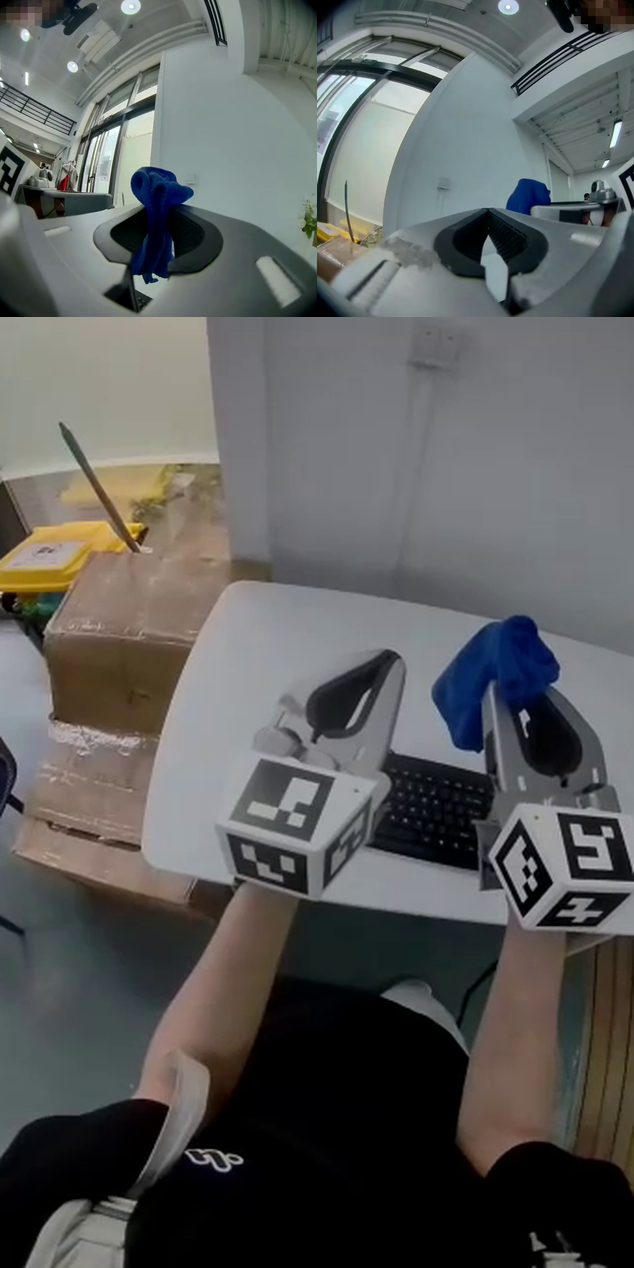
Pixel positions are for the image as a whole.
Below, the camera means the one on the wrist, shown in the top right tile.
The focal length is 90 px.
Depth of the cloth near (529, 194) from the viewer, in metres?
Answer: It's roughly 0.12m from the lens.
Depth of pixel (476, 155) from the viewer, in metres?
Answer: It's roughly 0.86m from the lens.
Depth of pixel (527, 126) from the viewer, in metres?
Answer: It's roughly 1.57m from the lens.
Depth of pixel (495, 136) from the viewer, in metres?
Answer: It's roughly 1.06m from the lens.
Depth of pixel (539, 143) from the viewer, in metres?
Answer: It's roughly 1.77m from the lens.
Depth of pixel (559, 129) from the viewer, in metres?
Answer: It's roughly 1.58m from the lens.
